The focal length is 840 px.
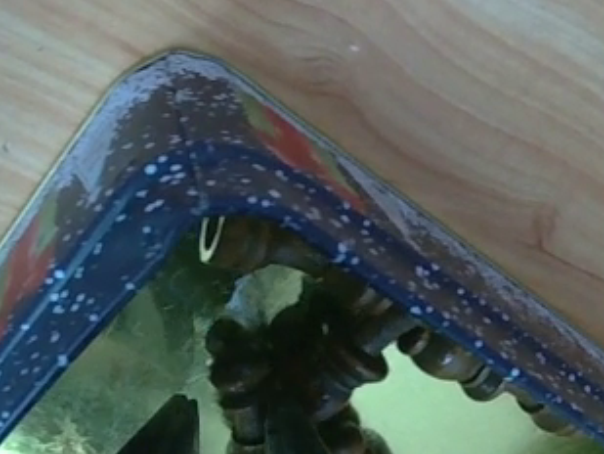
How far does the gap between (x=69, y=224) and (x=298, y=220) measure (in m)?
0.030

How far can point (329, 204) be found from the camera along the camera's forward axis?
100 mm

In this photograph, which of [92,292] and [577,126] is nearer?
[92,292]

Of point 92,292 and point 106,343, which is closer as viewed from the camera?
point 92,292

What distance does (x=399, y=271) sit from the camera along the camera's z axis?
101mm

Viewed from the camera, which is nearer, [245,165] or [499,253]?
[245,165]

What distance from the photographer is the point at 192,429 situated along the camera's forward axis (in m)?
0.122

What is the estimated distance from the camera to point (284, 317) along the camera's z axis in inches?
6.02

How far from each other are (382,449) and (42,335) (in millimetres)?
99

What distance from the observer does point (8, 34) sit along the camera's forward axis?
0.417 ft

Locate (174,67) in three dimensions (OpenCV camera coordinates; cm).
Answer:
(-1.9, -2.3, 12.6)

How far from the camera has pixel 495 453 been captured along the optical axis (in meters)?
0.186

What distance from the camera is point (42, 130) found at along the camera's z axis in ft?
0.442

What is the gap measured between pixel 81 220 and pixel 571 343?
90 millimetres

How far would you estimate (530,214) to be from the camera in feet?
0.526

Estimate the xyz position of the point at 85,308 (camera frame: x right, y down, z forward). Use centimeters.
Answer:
(-2.4, 0.9, 9.3)

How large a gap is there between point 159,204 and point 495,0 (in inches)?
2.96

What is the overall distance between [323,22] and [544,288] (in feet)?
0.234

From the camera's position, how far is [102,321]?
0.093 metres

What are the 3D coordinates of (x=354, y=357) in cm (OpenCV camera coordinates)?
(0.9, 2.2, 14.2)
